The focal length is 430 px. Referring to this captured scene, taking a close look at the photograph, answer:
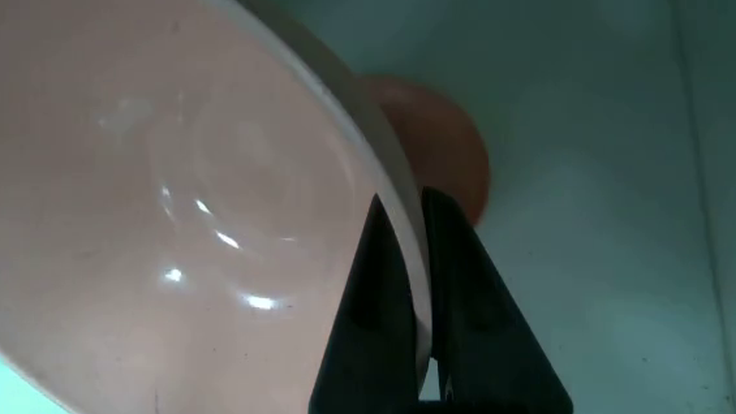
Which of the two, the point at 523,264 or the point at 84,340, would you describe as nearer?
the point at 84,340

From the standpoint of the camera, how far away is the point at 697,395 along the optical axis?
178mm

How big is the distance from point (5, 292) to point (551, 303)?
230 mm

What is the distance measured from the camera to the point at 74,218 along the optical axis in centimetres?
15.9

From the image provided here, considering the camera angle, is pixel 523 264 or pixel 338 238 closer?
pixel 338 238

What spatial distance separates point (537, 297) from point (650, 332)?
0.175ft

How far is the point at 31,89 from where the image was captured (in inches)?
5.47

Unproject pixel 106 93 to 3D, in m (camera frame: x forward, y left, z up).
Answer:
(0.148, 0.090, 0.039)

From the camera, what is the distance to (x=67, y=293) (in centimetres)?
16.0

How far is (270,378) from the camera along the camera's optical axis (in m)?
0.160

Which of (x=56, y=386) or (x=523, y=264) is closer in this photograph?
(x=56, y=386)

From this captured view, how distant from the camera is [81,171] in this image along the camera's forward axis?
157 millimetres

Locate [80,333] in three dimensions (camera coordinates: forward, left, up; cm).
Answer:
(16.1, 10.8, -4.8)

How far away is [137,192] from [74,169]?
0.070 feet

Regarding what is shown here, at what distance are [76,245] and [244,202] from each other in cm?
6.3

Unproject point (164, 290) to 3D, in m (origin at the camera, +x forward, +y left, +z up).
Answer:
(0.173, 0.082, -0.034)

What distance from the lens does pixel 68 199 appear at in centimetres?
15.7

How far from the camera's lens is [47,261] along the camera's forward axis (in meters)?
0.157

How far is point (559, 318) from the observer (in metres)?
0.208

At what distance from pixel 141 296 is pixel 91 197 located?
0.140 ft

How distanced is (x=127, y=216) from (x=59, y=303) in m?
0.039
